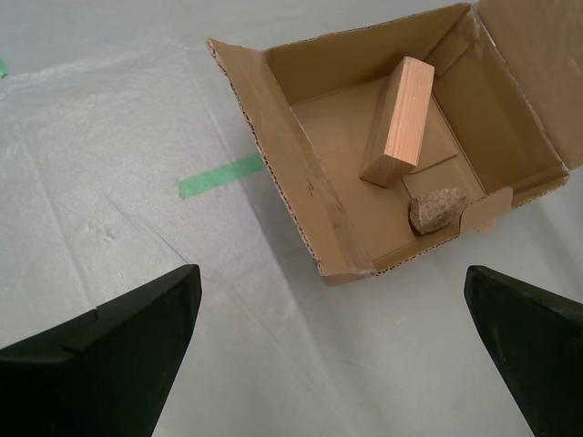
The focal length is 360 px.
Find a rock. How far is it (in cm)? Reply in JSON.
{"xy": [435, 209], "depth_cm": 38.4}
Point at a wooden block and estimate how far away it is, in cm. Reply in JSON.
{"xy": [395, 137], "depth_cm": 34.8}
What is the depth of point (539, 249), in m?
0.43
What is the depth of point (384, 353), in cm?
36.2
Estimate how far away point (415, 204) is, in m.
0.39
